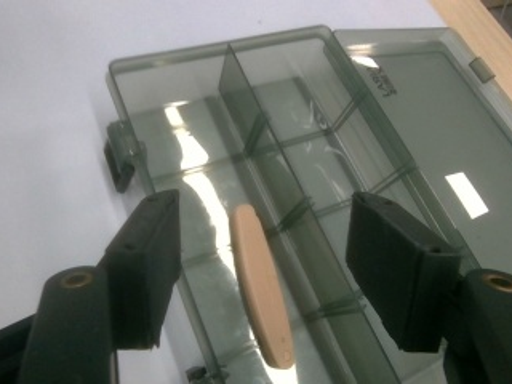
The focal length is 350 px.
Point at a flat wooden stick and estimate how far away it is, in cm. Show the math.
Pixel: (261, 284)
Endpoints: (240, 293), (279, 282)
Span in pixels = √((279 − 240)² + (293 − 282)²) = 41 px
Actual span ≈ 2.0 cm
Distance from the camera = focal length × actual span ÷ span in pixels = 350 × 2.0 ÷ 41 = 17.1 cm
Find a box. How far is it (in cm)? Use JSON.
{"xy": [175, 53], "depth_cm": 17.9}
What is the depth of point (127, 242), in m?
0.073
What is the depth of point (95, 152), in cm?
19.2
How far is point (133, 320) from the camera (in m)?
0.071
